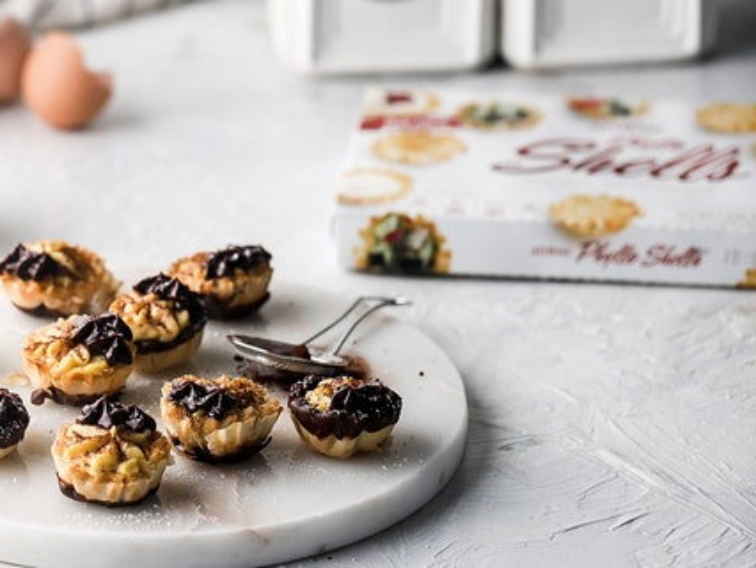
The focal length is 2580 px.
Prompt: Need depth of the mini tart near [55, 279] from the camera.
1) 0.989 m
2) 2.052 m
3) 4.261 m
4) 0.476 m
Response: 1

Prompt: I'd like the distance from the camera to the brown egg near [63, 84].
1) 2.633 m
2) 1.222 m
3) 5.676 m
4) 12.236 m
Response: 2

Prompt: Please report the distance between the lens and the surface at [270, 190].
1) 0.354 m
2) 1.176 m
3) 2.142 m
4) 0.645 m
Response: 2

